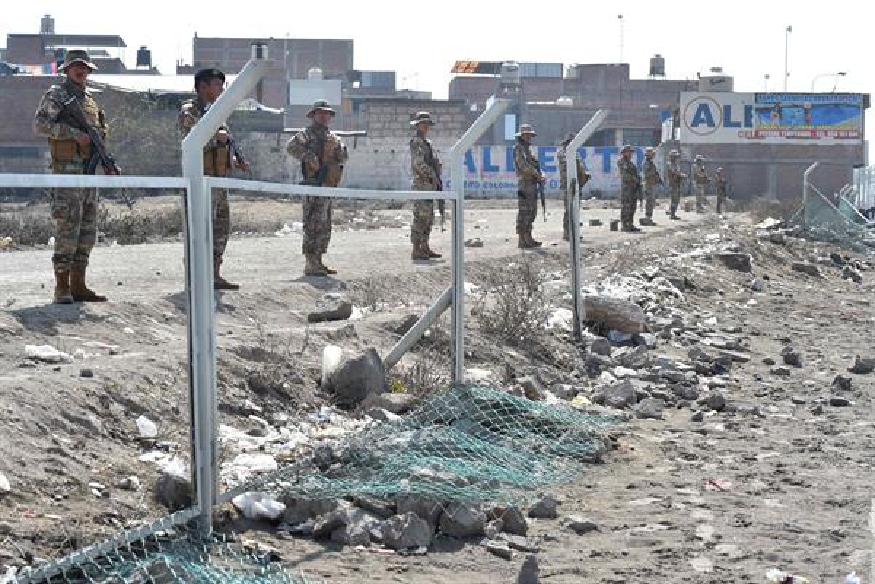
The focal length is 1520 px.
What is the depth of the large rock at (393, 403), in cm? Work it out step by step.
Opposite edges: (362, 402), (417, 403)
Real span ≈ 28.3 cm
Span in the image = √((417 − 362)² + (403 − 402)²) = 55 px
Depth = focal length × real span / span in the image = 1520 × 28.3 / 55 = 782.1 cm
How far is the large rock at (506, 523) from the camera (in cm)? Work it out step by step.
Opposite edges: (490, 519), (526, 519)
Real span ≈ 14.9 cm
Span in the image = 526 − 490 = 36 px
Depth = focal length × real span / span in the image = 1520 × 14.9 / 36 = 629.1 cm
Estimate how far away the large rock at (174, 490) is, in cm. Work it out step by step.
Opposite edges: (172, 465), (172, 510)
Real span ≈ 16.7 cm
Span in the image = 510 − 465 = 45 px
Depth = focal length × real span / span in the image = 1520 × 16.7 / 45 = 564.1 cm
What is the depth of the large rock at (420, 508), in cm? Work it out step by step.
Opposite edges: (396, 498), (441, 513)
Real span ≈ 19.0 cm
Span in the image = √((441 − 396)² + (513 − 498)²) = 47 px
Depth = focal length × real span / span in the image = 1520 × 19.0 / 47 = 614.5 cm
